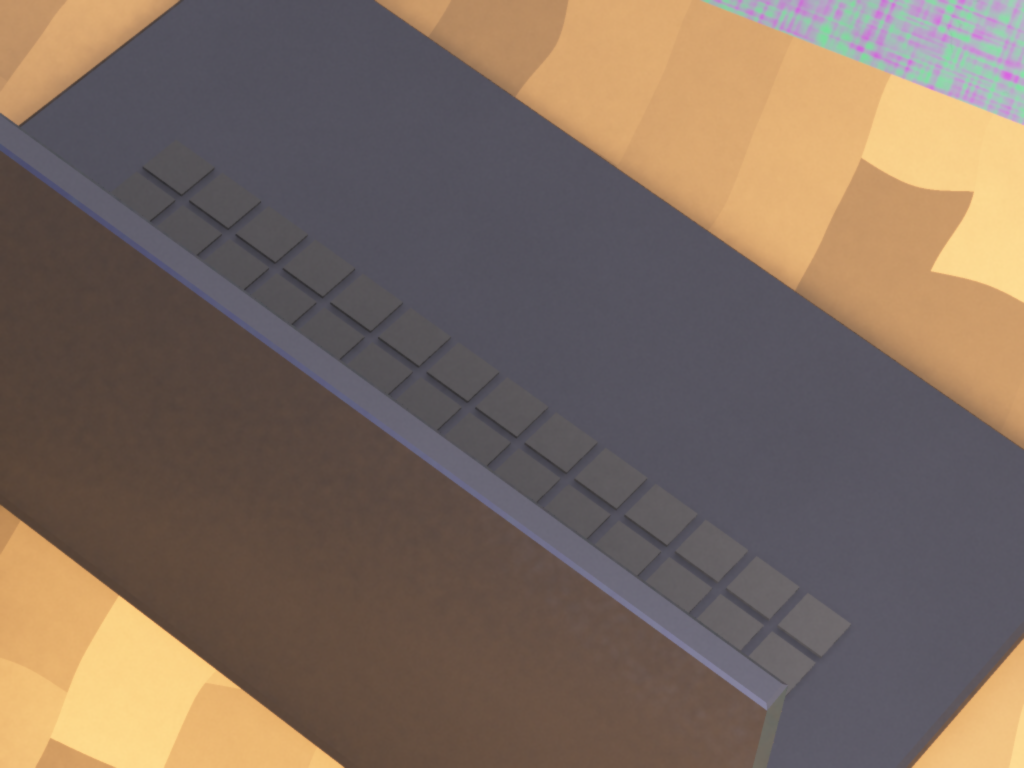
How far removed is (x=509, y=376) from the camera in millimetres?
1153

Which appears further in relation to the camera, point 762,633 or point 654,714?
point 762,633

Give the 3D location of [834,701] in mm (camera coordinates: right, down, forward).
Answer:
(94, 92, 1100)

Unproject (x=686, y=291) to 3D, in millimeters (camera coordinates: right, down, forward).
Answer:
(55, -29, 1186)

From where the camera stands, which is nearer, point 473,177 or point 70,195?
point 70,195

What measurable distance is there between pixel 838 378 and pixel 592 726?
279 millimetres

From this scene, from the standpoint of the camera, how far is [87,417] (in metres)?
1.003

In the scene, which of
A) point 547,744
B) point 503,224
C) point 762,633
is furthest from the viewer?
point 503,224

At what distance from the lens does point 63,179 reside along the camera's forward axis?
0.904m

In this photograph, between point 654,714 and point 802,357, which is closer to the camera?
point 654,714

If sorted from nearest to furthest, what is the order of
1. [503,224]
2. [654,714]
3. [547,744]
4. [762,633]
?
[654,714] < [547,744] < [762,633] < [503,224]

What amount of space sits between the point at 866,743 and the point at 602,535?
0.329 feet

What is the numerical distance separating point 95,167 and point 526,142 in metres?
0.140

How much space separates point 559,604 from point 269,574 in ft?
0.452

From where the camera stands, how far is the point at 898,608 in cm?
112.5

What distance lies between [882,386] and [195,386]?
310 mm

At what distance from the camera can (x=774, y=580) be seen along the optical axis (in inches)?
44.16

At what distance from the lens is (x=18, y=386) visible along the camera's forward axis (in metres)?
1.021

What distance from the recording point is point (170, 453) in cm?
98.1

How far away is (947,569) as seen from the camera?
113.7cm

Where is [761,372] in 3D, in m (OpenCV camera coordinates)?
(0.077, -0.004, 1.171)

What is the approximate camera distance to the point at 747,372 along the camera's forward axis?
1.170 m

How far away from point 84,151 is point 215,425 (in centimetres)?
25.5
